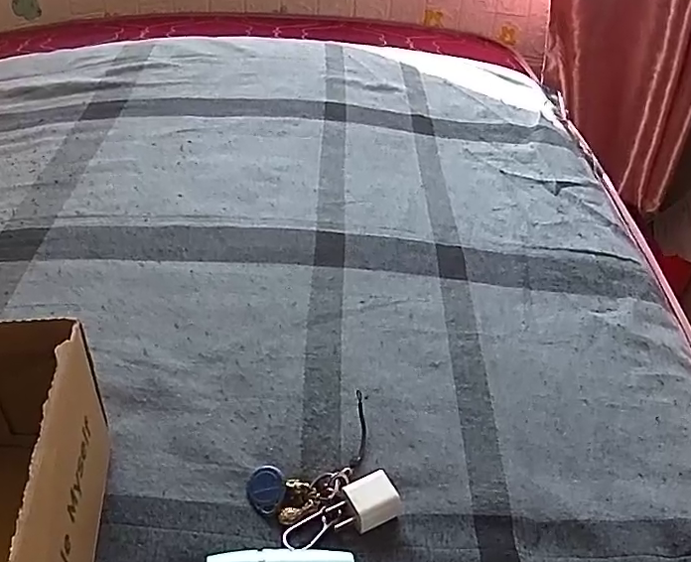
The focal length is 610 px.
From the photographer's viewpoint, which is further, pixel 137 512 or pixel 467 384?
pixel 467 384

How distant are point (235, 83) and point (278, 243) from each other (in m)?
0.379

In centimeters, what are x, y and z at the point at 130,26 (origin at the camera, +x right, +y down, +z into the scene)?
(-43.3, -58.7, 120.7)

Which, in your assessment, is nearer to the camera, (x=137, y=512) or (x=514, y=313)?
(x=137, y=512)

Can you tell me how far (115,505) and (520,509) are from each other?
0.275 metres

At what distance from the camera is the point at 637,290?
0.594 meters

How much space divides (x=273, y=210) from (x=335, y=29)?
2.553 ft

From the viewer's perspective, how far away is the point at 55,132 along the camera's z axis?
0.736m

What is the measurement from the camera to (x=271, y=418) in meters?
0.426

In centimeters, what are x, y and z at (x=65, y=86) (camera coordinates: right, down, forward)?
(-40.0, -32.0, 83.1)

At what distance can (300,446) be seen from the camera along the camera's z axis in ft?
1.345

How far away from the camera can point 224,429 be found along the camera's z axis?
1.354ft

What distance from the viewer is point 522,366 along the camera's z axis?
19.49 inches

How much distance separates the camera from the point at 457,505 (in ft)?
1.265

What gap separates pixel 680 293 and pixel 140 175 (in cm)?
128.1

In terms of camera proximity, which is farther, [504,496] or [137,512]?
[504,496]

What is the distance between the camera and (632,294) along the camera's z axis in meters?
0.586

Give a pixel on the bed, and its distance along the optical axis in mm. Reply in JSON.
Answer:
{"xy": [381, 254], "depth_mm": 588}
